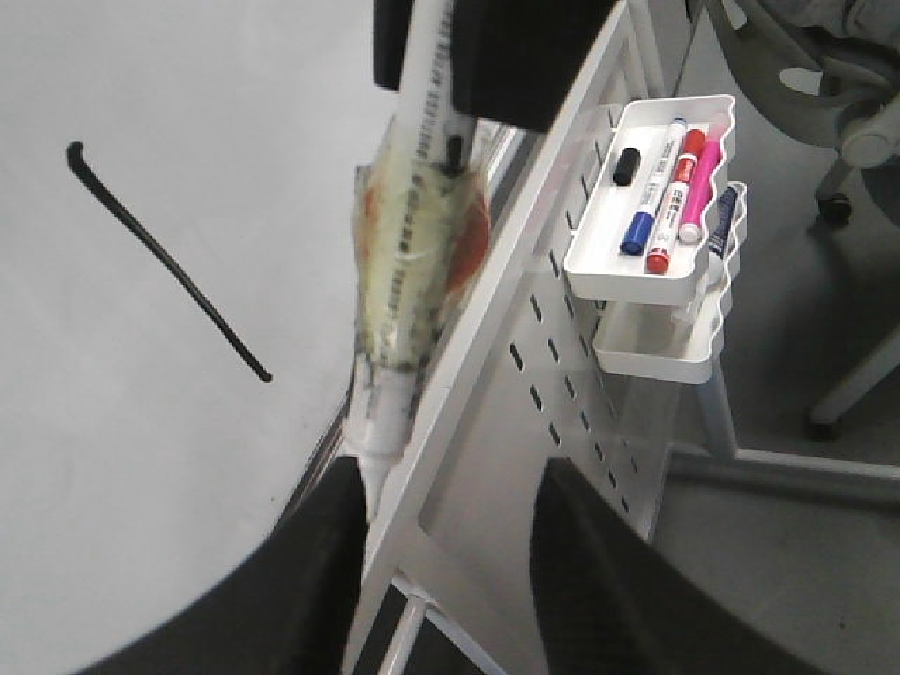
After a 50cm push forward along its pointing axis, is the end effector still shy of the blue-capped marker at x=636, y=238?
nope
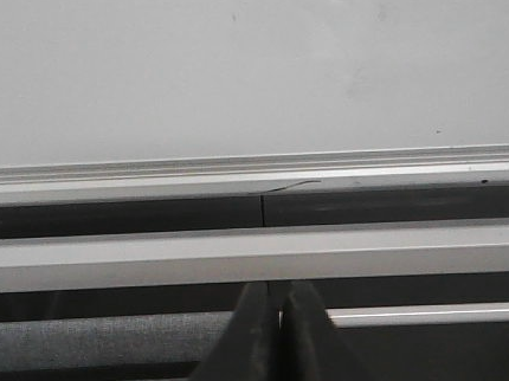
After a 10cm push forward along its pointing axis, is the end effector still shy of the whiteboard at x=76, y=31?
yep
